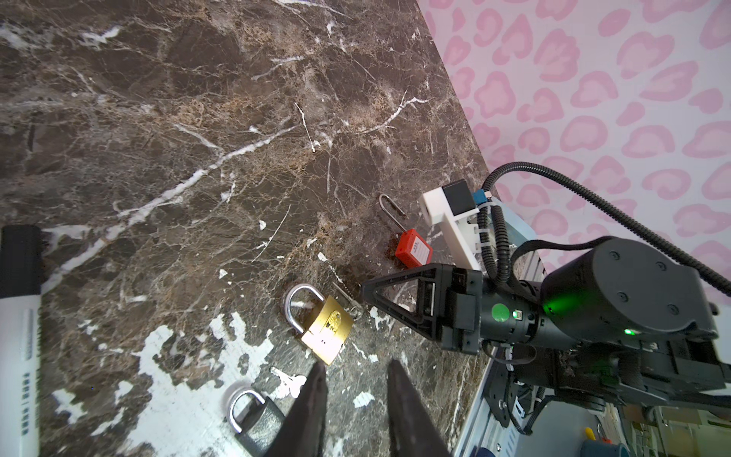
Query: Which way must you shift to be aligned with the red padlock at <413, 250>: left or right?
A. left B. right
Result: B
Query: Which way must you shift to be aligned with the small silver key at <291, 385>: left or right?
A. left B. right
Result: A
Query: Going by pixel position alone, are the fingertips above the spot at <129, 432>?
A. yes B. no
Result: A
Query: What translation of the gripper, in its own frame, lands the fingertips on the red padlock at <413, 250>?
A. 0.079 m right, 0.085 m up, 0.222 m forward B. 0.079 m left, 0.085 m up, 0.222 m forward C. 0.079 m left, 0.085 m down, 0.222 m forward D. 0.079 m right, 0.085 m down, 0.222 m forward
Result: D
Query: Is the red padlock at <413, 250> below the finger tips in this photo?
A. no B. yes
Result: A
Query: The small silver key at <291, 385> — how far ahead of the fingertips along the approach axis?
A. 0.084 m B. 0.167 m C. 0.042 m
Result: A
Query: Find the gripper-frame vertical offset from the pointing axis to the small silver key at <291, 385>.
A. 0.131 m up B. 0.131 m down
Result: B
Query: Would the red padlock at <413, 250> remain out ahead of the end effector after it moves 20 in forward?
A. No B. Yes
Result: A
